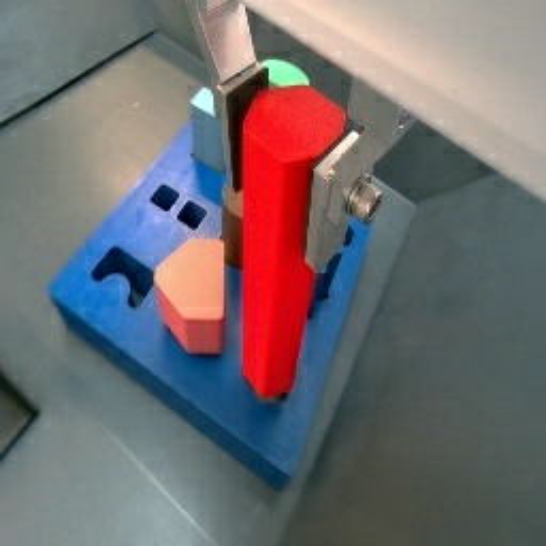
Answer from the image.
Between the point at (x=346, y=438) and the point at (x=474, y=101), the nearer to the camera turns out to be the point at (x=474, y=101).
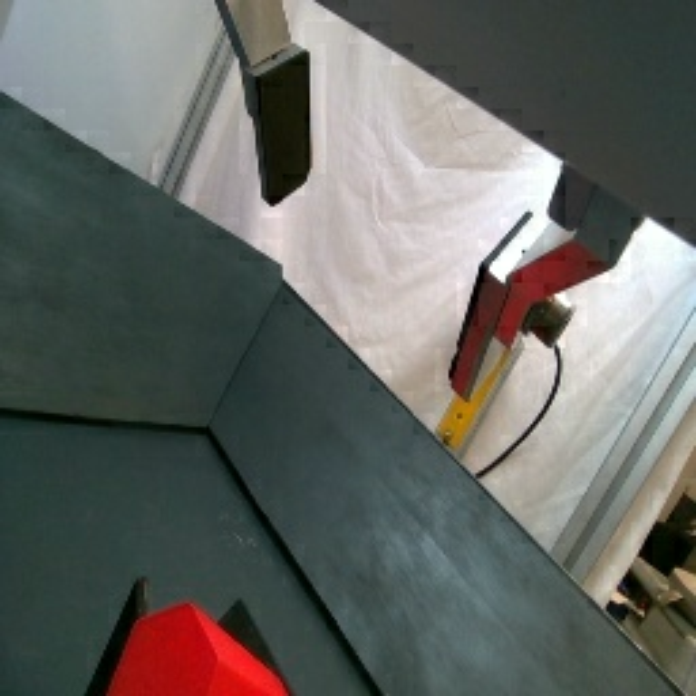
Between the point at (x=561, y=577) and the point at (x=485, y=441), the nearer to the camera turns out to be the point at (x=561, y=577).
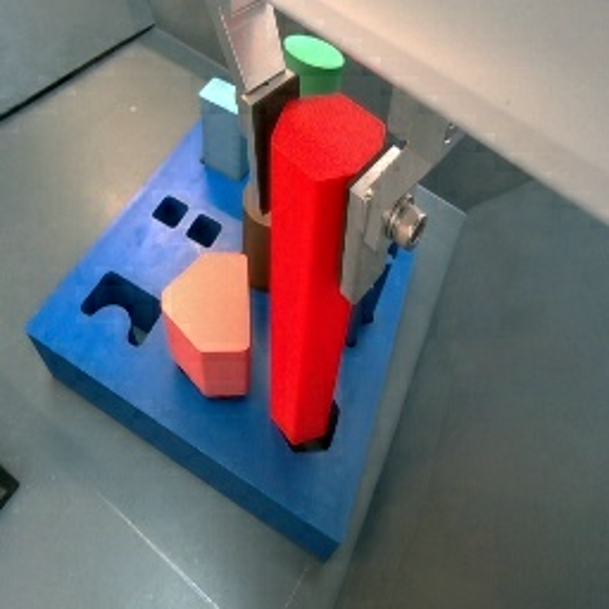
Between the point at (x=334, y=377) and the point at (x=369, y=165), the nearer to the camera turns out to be the point at (x=369, y=165).
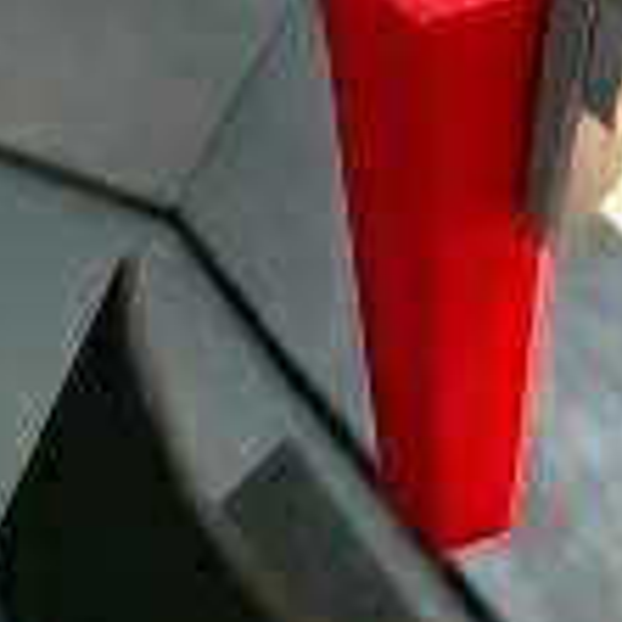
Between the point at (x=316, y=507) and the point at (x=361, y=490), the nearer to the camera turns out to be the point at (x=316, y=507).
